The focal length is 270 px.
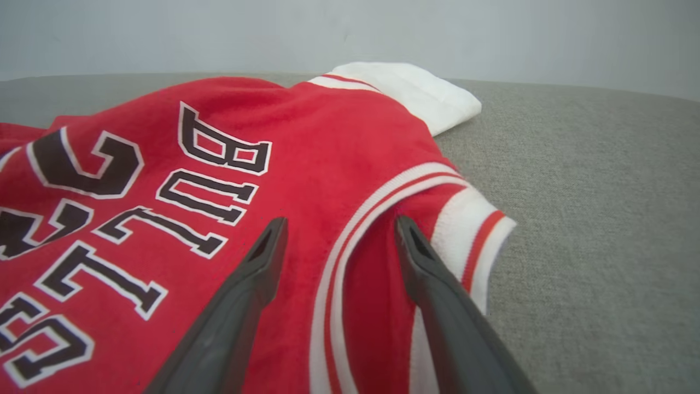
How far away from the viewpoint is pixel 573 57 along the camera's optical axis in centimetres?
35.8

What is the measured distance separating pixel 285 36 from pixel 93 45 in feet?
1.204

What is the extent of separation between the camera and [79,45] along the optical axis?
45.8 centimetres

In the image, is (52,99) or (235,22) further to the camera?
(235,22)

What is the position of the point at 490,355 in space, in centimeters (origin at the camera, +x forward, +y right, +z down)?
(5.7, 3.1, 3.5)

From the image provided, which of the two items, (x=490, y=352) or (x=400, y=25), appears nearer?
(x=490, y=352)

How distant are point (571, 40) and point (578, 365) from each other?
1.393 feet

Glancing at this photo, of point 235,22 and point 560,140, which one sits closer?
point 560,140

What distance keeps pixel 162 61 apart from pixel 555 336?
24.34 inches

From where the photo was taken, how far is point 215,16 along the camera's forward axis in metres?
0.397

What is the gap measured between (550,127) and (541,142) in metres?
0.030

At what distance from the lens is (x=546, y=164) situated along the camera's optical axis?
173 mm

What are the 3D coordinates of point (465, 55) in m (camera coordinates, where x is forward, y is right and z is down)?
(0.383, 0.169, -0.202)

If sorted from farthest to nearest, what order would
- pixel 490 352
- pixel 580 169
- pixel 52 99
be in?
pixel 52 99 > pixel 580 169 > pixel 490 352

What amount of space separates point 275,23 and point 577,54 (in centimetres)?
42.8

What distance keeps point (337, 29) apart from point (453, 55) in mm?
173

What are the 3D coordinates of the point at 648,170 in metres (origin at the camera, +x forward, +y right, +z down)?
(0.176, 0.209, -0.017)

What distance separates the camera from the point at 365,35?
1.270 feet

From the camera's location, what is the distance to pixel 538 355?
9.9 cm

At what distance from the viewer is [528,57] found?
36.9cm

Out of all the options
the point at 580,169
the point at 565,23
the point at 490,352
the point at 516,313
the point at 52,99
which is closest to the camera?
the point at 490,352

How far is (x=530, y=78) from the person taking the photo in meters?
0.387

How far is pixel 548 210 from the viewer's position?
0.146 m
